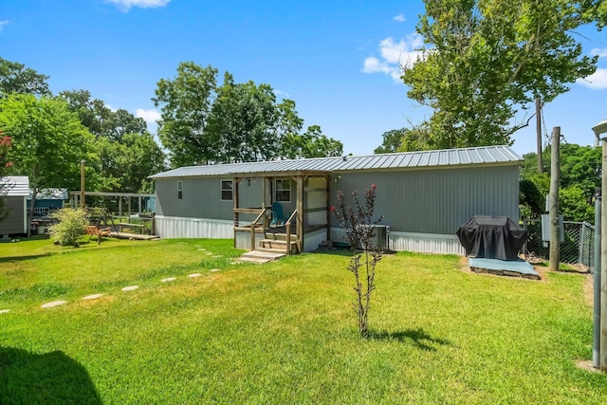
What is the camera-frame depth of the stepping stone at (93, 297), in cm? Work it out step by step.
Opposite edges: (82, 298), (103, 295)
True size across the line of sight: about 36.4 cm
Apparent size = sqrt((103 - 82)^2 + (298 - 295)^2) = 21 px
Focal length: about 300 px
Distance from the camera = focal length * true size / apparent size = 300 * 36.4 / 21 = 520.0 cm
